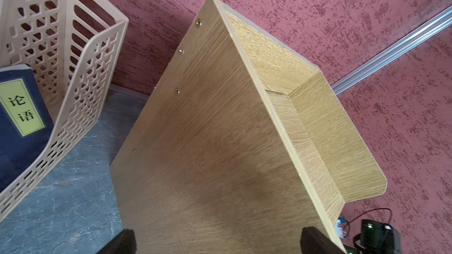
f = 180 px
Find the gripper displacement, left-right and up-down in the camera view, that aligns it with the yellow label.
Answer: 11.1in left, 1.2in up
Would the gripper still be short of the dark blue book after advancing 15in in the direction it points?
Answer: no
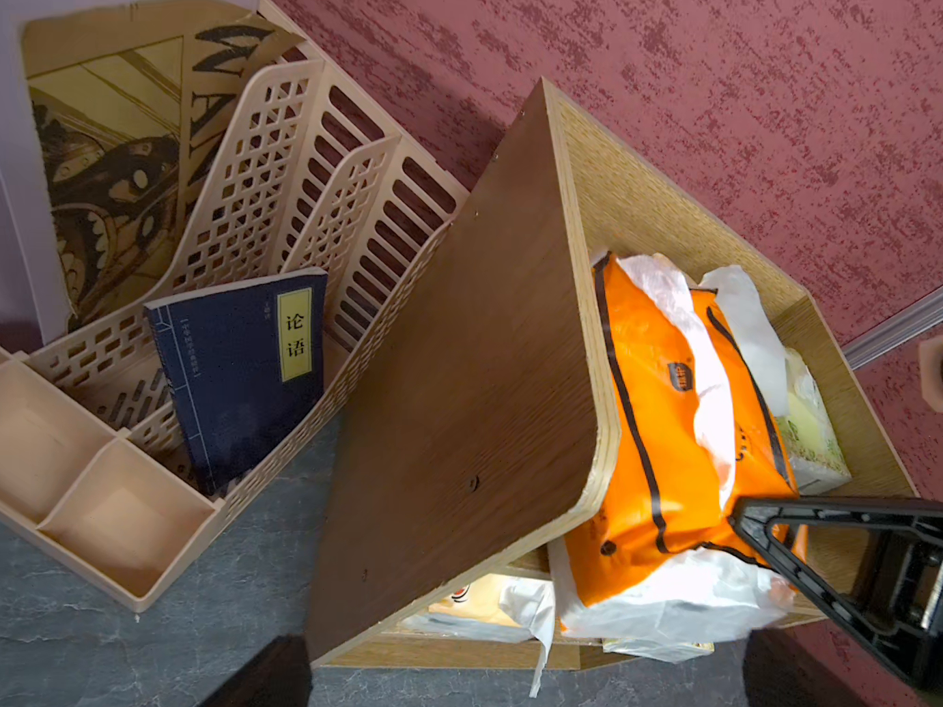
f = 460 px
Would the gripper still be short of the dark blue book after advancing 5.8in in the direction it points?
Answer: yes
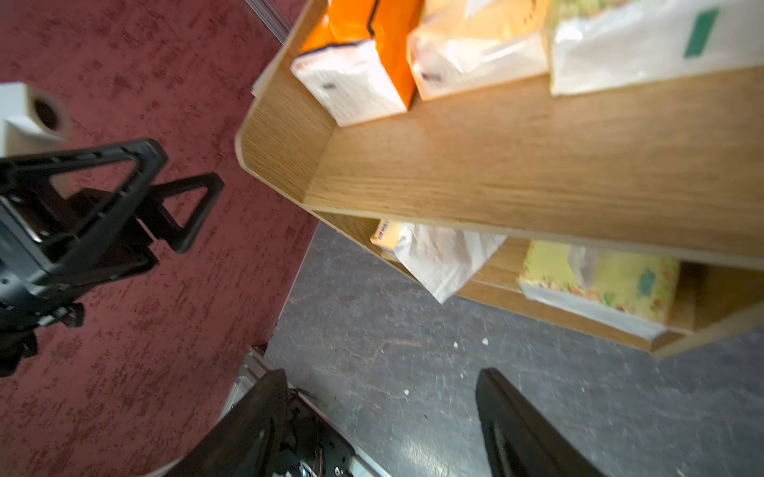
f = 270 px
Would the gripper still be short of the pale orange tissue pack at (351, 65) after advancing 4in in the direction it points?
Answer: yes
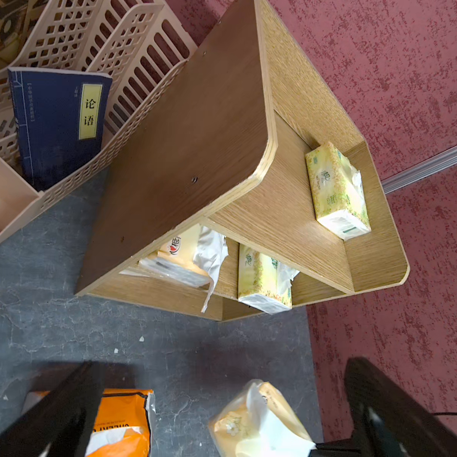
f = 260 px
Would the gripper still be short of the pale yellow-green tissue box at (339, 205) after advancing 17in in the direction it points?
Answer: no
